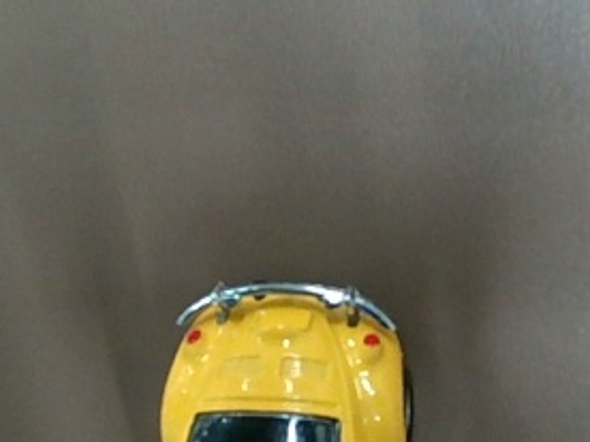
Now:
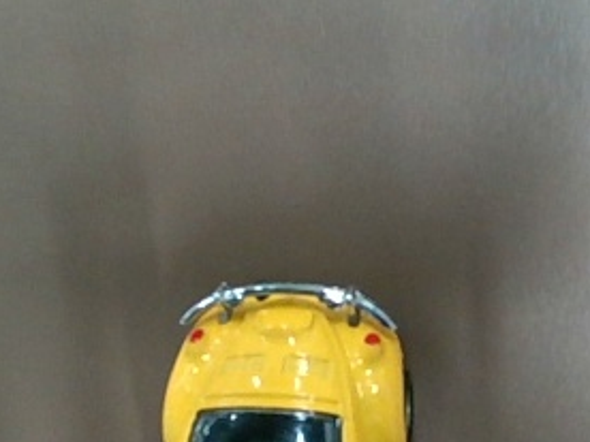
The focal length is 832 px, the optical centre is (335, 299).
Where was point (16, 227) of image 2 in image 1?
out of view
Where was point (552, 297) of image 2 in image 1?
out of view
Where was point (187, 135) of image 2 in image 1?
out of view
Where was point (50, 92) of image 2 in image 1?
out of view
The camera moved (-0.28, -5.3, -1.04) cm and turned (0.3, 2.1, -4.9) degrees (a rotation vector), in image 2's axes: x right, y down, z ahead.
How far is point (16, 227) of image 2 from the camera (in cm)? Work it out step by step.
Match in image 1: out of view, so can't triangulate
Depth ≈ 16.7 cm
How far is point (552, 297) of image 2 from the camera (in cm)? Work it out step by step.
Match in image 1: out of view, so can't triangulate
Depth ≈ 15.4 cm
